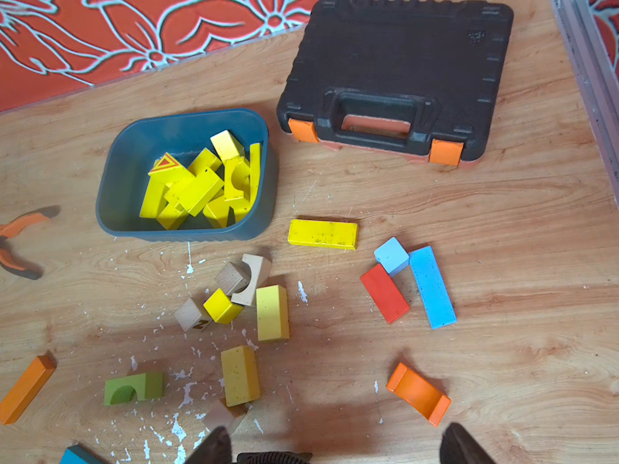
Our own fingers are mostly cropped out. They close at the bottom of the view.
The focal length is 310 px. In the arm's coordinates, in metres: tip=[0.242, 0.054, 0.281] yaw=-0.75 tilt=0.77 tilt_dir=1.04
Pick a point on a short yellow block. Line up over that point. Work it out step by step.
Short yellow block: at (310, 232)
Where the gripper would land: (388, 388)
Offset right in the image ≈ -0.096 m
Offset up in the image ≈ 0.175 m
Image right, in the arm's axes = (cos(yaw), sin(yaw)) = (cos(-0.75), sin(-0.75)) = (0.732, -0.682)
Image up, in the arm's axes = (-sin(yaw), cos(yaw)) = (0.682, 0.732)
Move = offset right × image right + offset up × image up = -0.096 × (0.732, -0.682) + 0.175 × (0.682, 0.732) = (0.049, 0.194) m
New position = tip + move = (0.242, 0.054) + (0.049, 0.194) = (0.291, 0.248) m
Distance to move = √(0.049² + 0.194²) = 0.200 m
Lined up already (within 0.02 m)? 0.200 ≥ 0.02, so no
